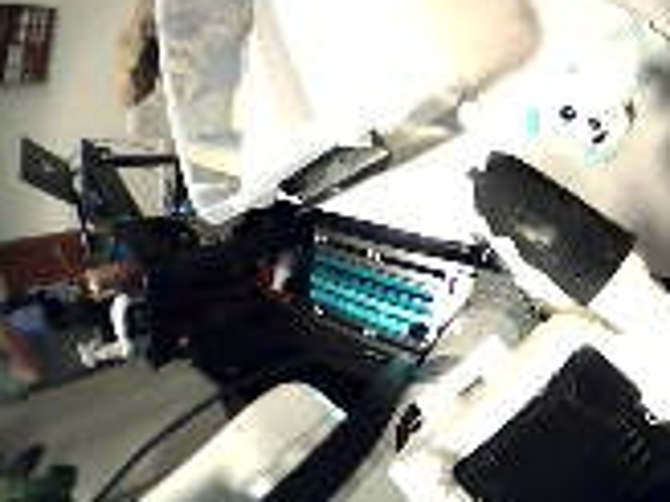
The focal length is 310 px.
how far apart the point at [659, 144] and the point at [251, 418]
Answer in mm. 408 mm
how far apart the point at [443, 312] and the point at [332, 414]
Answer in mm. 250 mm
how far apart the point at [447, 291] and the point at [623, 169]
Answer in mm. 259 mm
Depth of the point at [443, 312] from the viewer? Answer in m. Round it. 0.41 m
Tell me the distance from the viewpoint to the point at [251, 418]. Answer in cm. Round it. 21 cm
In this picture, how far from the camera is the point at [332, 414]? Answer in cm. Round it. 22 cm
